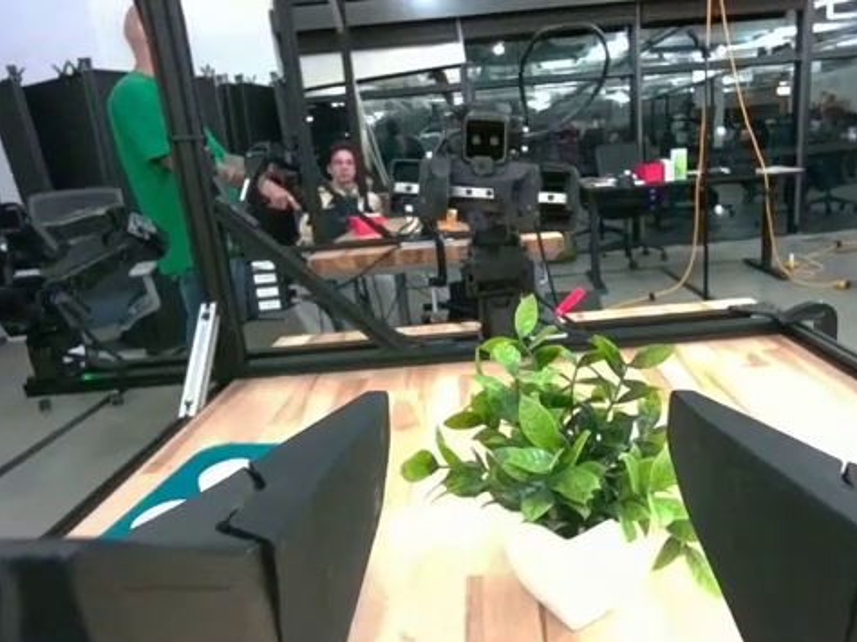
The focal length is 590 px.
hand lateral shift for the white pot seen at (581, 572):
4.1 centimetres right.
Camera frame vertical offset sign from the gripper's centerline for the white pot:
Down.
the plant along-axis distance ahead of gripper:
15.3 centimetres.
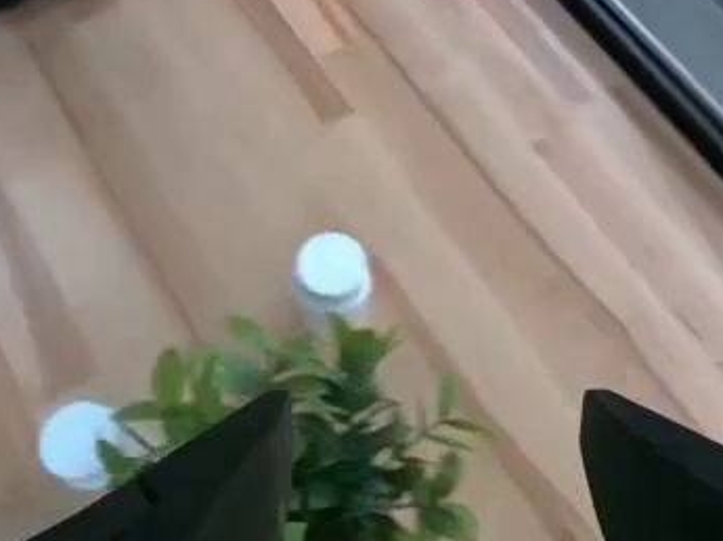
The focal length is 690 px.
hand lateral shift for the bottle seen at (334, 279):
3.8 centimetres left.
Camera frame vertical offset sign from the gripper's centerline for the plant:
Down.
the bottle seen at (334, 279) along-axis distance ahead of gripper:
23.4 centimetres.
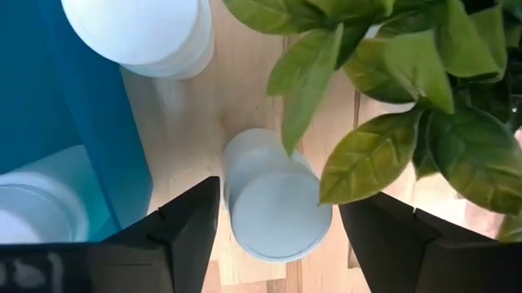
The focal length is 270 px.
hand lateral shift for the plant:
3.3 centimetres right.
Camera frame vertical offset sign from the gripper's centerline for the plant:
Up.
